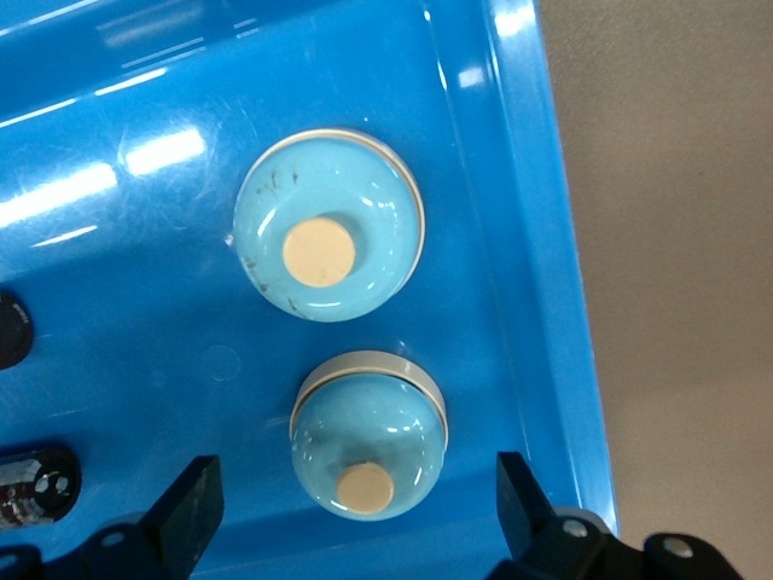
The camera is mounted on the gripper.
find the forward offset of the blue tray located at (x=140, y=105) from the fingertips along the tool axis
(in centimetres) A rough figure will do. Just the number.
1
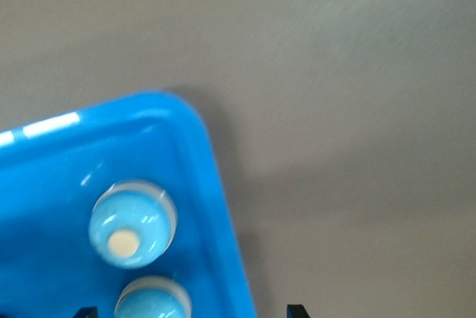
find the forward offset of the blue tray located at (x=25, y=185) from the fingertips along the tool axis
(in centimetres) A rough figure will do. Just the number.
9
